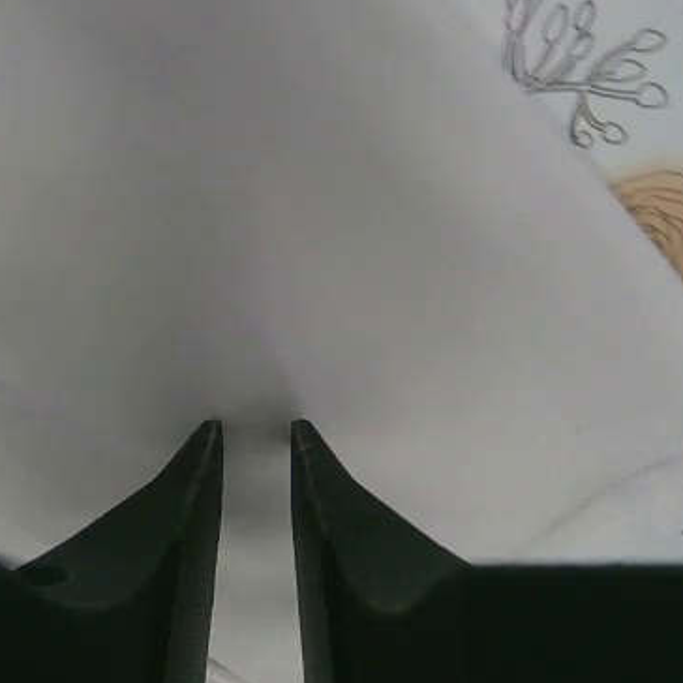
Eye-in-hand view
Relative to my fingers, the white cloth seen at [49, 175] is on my left.
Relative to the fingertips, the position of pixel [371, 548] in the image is lower.
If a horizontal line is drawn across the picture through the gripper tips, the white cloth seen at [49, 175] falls above it.
